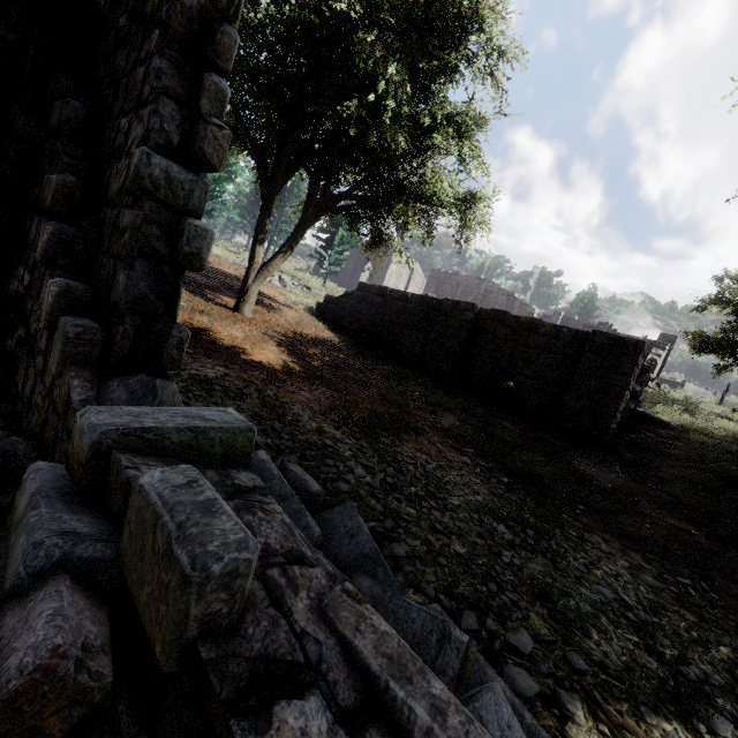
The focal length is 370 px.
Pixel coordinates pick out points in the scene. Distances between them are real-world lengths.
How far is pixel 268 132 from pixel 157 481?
10693 millimetres

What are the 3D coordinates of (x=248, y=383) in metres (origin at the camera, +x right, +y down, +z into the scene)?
(-2.07, 0.25, 6.35)

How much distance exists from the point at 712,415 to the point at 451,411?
61.4ft

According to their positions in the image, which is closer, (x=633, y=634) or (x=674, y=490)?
(x=633, y=634)

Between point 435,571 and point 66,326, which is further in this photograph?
point 435,571

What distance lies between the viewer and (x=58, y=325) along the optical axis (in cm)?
270

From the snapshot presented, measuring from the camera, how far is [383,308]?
15.8 m

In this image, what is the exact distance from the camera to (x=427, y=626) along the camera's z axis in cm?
200

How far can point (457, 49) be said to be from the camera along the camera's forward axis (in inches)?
330

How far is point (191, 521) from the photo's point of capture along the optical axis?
109cm

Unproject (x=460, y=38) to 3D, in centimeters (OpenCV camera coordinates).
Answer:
(203, -732, 818)

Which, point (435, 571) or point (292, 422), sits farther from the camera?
point (292, 422)

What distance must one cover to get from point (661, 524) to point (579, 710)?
5.17 meters

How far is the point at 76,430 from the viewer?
71.1 inches

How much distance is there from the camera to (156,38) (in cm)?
303

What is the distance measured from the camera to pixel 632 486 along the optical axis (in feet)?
25.8

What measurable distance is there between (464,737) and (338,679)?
0.42 metres

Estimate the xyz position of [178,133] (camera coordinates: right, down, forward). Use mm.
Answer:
(-1517, -1875, 2934)

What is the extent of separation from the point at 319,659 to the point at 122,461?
1.07 m

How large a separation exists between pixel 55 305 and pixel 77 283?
300 mm

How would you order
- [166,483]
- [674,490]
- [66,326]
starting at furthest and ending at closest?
[674,490] > [66,326] > [166,483]

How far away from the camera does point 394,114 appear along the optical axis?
9.33 meters

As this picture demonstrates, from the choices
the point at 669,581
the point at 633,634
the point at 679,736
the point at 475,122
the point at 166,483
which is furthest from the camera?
the point at 475,122
